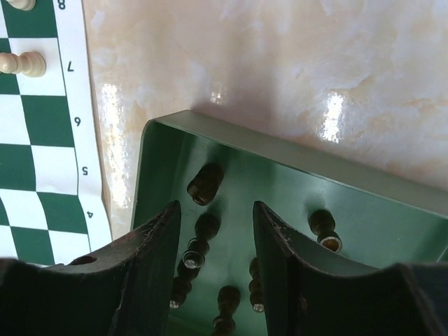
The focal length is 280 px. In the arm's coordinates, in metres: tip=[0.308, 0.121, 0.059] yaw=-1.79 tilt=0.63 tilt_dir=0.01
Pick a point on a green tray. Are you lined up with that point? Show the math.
Green tray: pixel (390, 217)
Spot straight below the gripper: (228, 183)
Offset right in the picture ~ 0.109 m
Offset up in the picture ~ -0.018 m
Picture right, in the arm's axes = (cos(yaw), sin(yaw)) = (cos(-1.79), sin(-1.79)) = (-0.217, -0.976)
Picture up, in the arm's axes = (-sin(yaw), cos(yaw)) = (0.976, -0.217)
Move = offset right * picture right + offset up * picture up = 0.109 * (-0.217, -0.976) + (-0.018) * (0.976, -0.217) = (-0.041, -0.102) m
New position = tip + move = (0.308, 0.121) + (-0.041, -0.102) = (0.267, 0.019) m
Distance to move = sqrt((-0.041)**2 + (-0.102)**2) = 0.110 m
Lined up (within 0.02 m)? 0.110 >= 0.02, so no
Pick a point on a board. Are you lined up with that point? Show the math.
Board: pixel (53, 216)
Spot straight below the gripper: (228, 183)
Offset right in the picture ~ -0.145 m
Offset up in the picture ~ -0.037 m
Picture right, in the arm's axes = (cos(yaw), sin(yaw)) = (cos(-1.79), sin(-1.79)) = (-0.217, -0.976)
Picture up, in the arm's axes = (-sin(yaw), cos(yaw)) = (0.976, -0.217)
Move = offset right * picture right + offset up * picture up = -0.145 * (-0.217, -0.976) + (-0.037) * (0.976, -0.217) = (-0.005, 0.150) m
New position = tip + move = (0.308, 0.121) + (-0.005, 0.150) = (0.303, 0.271) m
Distance to move = sqrt((-0.005)**2 + 0.150**2) = 0.150 m
Lined up (within 0.02 m)? 0.150 >= 0.02, so no
